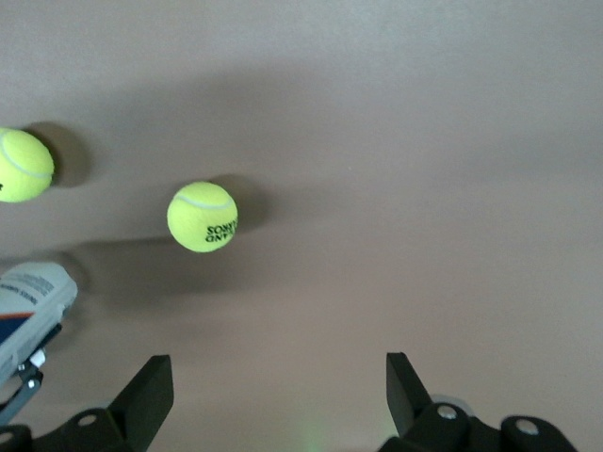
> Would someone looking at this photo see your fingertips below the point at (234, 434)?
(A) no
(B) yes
A
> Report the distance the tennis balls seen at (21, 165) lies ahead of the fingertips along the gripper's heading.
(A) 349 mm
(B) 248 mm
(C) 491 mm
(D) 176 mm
D
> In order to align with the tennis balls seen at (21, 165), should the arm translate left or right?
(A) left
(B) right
A
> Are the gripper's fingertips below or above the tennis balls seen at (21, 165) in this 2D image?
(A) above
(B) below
B
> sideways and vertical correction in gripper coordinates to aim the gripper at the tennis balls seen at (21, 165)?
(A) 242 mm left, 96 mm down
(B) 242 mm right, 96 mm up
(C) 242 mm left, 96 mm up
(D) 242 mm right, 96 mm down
C
